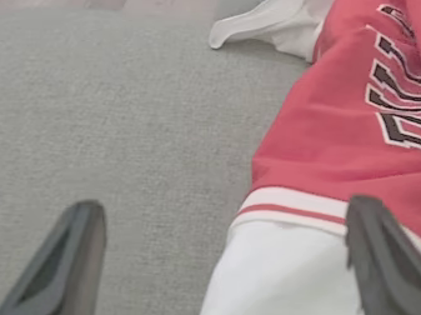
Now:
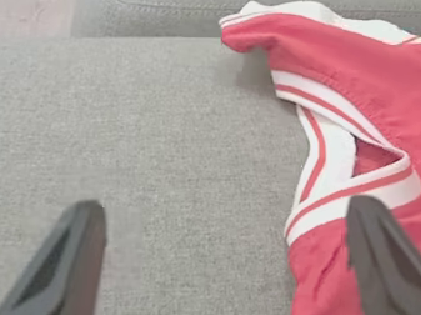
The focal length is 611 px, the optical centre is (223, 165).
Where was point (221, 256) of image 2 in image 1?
hidden
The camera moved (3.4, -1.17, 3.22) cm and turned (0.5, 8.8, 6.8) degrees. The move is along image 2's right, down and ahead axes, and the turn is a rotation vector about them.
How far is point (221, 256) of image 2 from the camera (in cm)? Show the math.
Same point in image 1: hidden, so can't triangulate
Depth ≈ 25.4 cm
